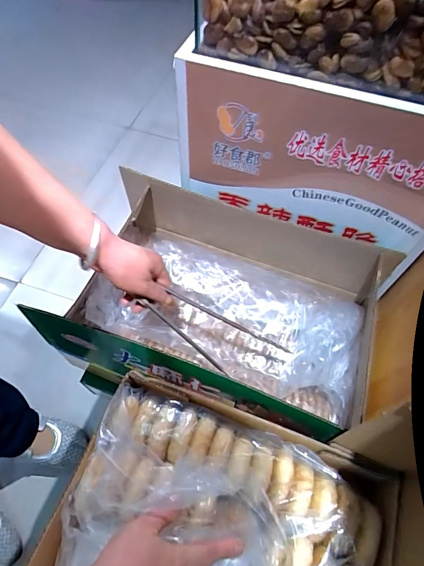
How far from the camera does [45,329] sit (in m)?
0.517

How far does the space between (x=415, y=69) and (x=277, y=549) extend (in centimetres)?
52.9

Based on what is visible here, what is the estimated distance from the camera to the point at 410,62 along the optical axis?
371 mm

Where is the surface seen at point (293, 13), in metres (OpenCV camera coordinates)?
(0.086, -0.286, 0.375)

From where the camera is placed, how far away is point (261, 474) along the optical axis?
15.77 inches

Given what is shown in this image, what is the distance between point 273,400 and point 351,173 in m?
0.315

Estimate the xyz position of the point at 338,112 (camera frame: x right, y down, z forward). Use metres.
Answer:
(0.149, -0.200, 0.414)

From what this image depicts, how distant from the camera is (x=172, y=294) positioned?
494mm

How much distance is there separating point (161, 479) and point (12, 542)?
0.618m

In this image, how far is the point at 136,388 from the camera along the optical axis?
1.496ft

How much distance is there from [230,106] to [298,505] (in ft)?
1.592

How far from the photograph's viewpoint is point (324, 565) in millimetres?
355

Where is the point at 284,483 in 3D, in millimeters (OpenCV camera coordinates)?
(82, 227, 399)

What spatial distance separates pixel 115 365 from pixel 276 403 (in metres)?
0.254

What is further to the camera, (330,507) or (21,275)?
(21,275)

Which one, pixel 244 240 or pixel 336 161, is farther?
pixel 244 240

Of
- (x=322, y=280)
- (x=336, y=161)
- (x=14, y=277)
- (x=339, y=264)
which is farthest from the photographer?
(x=14, y=277)

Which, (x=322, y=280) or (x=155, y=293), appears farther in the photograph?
(x=322, y=280)

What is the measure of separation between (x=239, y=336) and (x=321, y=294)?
0.176m

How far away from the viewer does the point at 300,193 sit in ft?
1.746

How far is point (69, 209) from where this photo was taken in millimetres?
378

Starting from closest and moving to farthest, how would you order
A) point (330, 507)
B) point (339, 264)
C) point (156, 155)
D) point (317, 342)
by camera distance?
point (330, 507) < point (317, 342) < point (339, 264) < point (156, 155)

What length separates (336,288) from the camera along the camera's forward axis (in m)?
0.665
